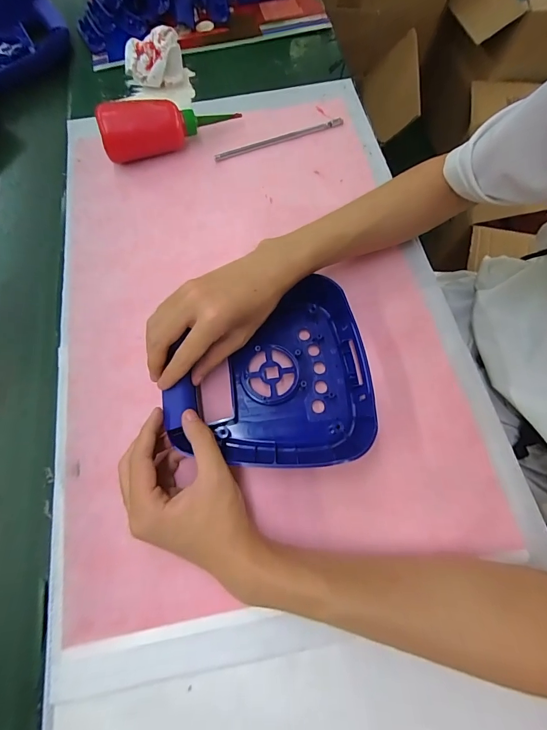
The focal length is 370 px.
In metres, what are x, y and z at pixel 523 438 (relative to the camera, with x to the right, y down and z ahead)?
(0.267, 0.071, 0.434)

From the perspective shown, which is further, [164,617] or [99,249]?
[99,249]

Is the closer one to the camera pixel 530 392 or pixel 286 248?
pixel 286 248

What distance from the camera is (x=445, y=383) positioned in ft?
1.206

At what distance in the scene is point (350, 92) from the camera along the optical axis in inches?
18.30

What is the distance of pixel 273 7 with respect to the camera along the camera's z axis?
49.3 centimetres

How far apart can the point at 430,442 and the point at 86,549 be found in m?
0.309

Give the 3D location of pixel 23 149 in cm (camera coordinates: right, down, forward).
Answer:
(-36.2, -31.2, 46.2)

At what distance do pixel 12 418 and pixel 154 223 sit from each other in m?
0.248

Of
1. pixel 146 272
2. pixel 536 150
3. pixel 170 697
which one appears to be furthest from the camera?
pixel 146 272

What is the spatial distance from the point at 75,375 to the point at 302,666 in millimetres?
302

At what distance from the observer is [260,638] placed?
318mm

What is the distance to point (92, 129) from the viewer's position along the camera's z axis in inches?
16.76

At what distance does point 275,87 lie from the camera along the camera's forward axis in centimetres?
45.2

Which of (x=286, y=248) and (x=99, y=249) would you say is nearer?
(x=286, y=248)

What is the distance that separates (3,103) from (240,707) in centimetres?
71.5

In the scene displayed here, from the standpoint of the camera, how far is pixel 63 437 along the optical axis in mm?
346

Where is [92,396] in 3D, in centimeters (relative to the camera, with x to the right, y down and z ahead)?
(-17.7, 2.6, 35.5)

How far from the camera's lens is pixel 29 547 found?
0.333 meters

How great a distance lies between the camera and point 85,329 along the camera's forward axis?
1.198 ft

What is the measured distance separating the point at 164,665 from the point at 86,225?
16.32 inches

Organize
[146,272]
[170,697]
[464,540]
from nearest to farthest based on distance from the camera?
[170,697], [464,540], [146,272]

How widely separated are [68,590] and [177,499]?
126mm
